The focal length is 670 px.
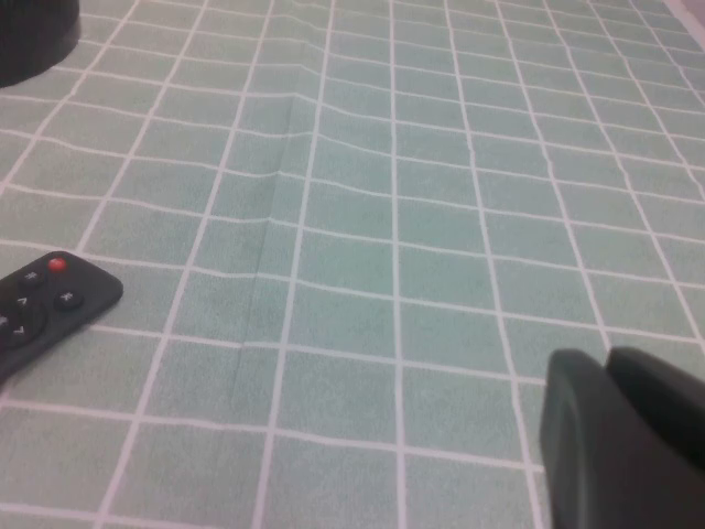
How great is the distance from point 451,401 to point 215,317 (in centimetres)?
10.6

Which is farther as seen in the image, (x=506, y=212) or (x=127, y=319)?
(x=506, y=212)

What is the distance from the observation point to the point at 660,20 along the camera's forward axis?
650mm

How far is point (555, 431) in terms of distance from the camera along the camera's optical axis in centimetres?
11.2

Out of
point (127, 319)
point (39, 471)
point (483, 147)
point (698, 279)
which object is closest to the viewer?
point (39, 471)

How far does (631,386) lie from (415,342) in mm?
196

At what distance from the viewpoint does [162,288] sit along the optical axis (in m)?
0.297

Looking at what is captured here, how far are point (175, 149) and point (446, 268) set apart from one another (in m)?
0.167

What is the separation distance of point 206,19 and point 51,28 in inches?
4.88

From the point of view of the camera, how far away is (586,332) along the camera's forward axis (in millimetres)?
317

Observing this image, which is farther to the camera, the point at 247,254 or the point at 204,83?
the point at 204,83

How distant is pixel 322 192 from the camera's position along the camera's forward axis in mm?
368

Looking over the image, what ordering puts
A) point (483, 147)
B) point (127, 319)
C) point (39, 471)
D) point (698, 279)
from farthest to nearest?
point (483, 147) → point (698, 279) → point (127, 319) → point (39, 471)

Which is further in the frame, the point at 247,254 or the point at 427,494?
the point at 247,254

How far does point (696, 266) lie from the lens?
14.55 inches

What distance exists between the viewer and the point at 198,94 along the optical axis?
425 millimetres

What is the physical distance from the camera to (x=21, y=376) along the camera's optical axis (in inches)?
9.95

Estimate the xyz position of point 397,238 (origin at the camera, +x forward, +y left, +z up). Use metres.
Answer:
(0.348, -0.025, 0.021)

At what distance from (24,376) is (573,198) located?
12.04 inches

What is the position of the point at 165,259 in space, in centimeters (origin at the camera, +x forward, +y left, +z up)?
(31.1, 8.5, 0.9)

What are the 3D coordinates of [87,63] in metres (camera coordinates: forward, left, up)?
(0.433, 0.168, 0.138)

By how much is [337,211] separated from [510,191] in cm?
10.9

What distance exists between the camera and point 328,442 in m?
0.252
